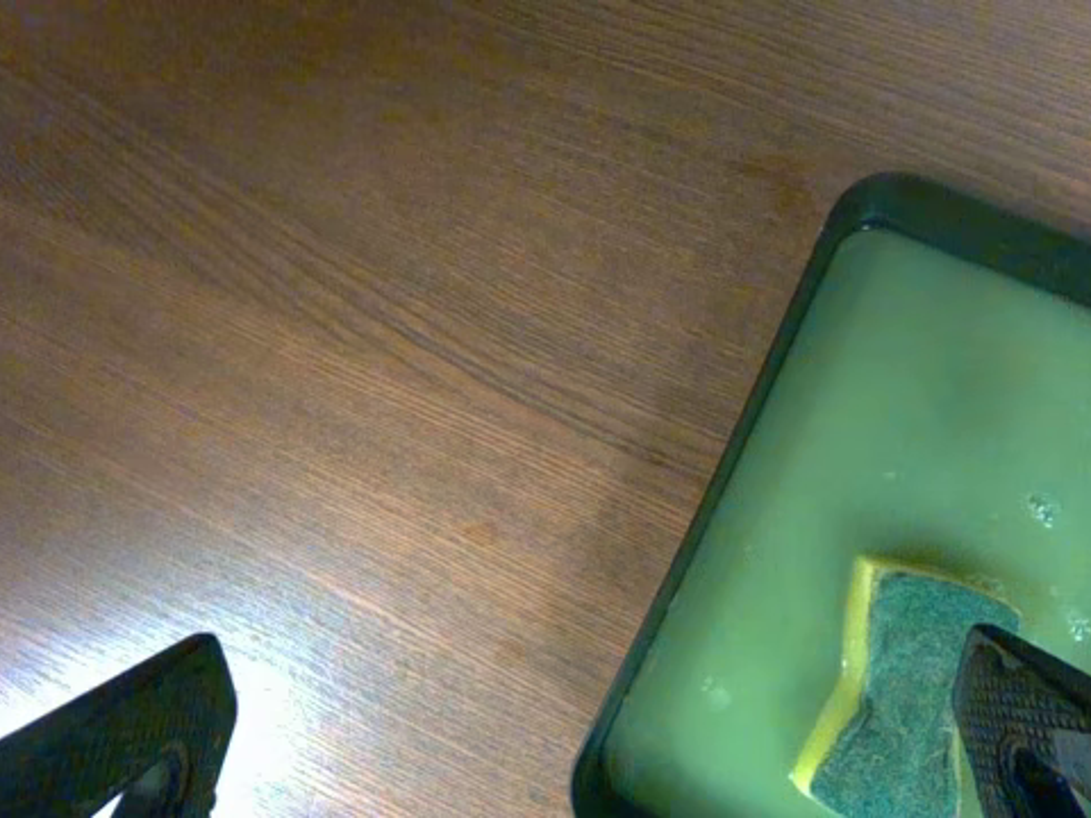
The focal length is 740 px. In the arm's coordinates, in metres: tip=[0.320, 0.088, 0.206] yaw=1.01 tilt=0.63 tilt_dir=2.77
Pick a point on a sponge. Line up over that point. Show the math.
Sponge: at (878, 769)
Where the gripper would land: (665, 581)
Offset right in the picture ≈ 0.075 m
Offset up in the picture ≈ -0.065 m
Picture right, in the arm's axes = (cos(yaw), sin(yaw)) = (cos(1.01), sin(1.01)) = (0.532, 0.847)
Picture up, in the arm's axes = (-sin(yaw), cos(yaw)) = (-0.847, 0.532)
Move = offset right × picture right + offset up × picture up = 0.075 × (0.532, 0.847) + (-0.065) × (-0.847, 0.532) = (0.095, 0.029) m
Goal = tip + move = (0.320, 0.088) + (0.095, 0.029) = (0.415, 0.117) m
Distance to move = √(0.095² + 0.029²) = 0.099 m
Lined up before moving (within 0.02 m)? 0.099 ≥ 0.02, so no
